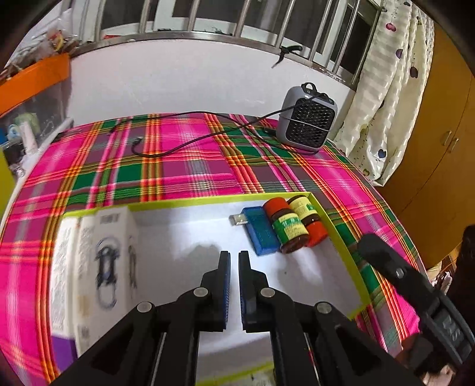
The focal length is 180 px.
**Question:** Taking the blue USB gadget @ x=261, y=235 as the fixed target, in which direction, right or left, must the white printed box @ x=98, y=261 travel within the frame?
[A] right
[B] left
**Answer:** [A] right

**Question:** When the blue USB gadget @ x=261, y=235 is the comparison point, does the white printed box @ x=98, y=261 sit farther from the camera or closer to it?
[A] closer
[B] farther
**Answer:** [A] closer

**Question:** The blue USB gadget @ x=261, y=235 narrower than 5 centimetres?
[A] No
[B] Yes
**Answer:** [B] Yes

